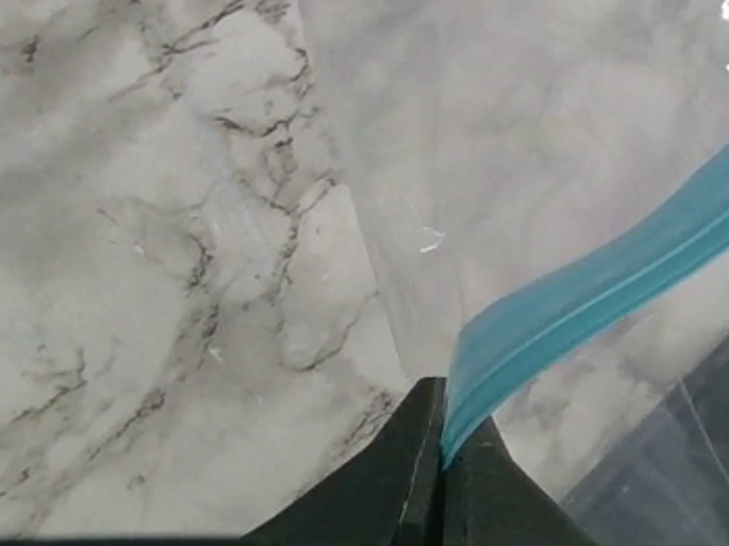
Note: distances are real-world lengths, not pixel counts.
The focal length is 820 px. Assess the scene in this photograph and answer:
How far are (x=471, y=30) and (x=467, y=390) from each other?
26.1cm

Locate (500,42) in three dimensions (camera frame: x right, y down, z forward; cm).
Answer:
(6.0, -10.0, 35.4)

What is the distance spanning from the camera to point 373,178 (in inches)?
12.87

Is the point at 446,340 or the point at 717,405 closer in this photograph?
the point at 446,340

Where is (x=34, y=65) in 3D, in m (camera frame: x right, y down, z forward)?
(-0.097, -0.061, 0.260)

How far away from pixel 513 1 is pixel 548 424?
0.660 ft

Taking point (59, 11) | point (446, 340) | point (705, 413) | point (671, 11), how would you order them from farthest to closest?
1. point (705, 413)
2. point (671, 11)
3. point (446, 340)
4. point (59, 11)

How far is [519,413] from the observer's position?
1.270 ft

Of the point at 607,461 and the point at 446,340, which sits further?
the point at 607,461

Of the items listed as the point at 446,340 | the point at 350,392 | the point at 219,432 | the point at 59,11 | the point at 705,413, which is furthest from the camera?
the point at 705,413

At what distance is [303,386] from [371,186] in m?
0.083

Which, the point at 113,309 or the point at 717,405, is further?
the point at 717,405

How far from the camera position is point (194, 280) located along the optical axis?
293 millimetres

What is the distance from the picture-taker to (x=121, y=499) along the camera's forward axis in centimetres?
29.0

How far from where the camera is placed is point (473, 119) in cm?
35.2

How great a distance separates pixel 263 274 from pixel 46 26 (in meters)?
0.105

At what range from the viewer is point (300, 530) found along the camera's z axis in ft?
0.273

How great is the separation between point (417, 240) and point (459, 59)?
0.255 ft

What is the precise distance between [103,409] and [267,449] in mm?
64

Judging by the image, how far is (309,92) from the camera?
1.009ft

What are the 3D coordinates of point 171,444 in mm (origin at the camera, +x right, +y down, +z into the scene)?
(-67, 61, 297)

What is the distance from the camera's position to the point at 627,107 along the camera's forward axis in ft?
1.317

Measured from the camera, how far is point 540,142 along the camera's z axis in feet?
1.224
